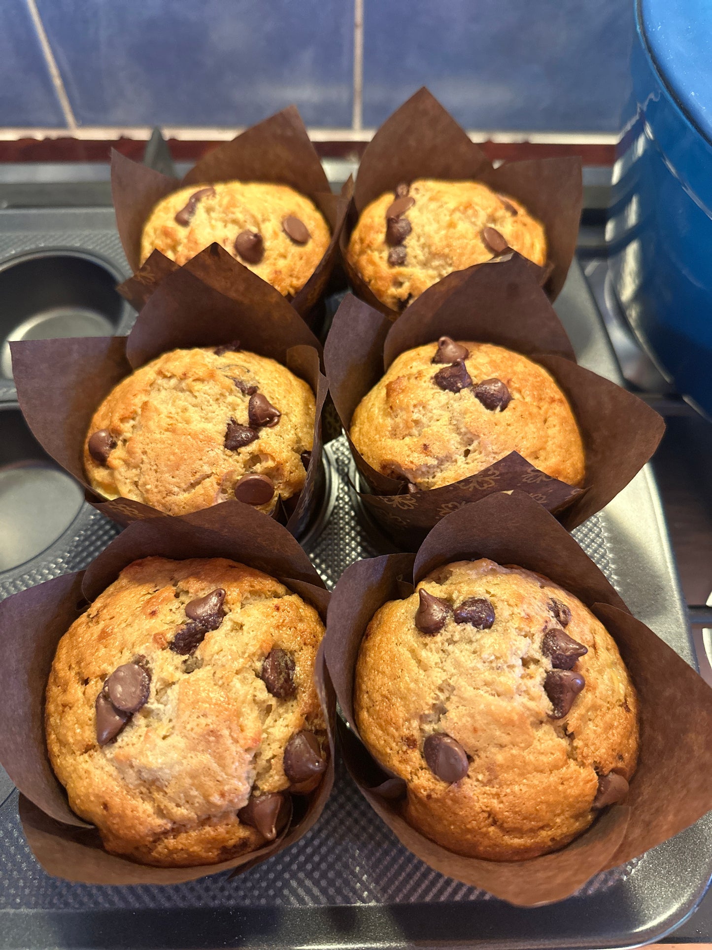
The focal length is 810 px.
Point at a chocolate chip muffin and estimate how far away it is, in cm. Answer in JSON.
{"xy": [187, 712], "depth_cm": 19.7}
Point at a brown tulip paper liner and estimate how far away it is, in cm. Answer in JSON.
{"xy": [518, 331], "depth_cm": 25.6}
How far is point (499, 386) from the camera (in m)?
0.24
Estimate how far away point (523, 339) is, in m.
0.26
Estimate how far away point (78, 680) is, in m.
0.21
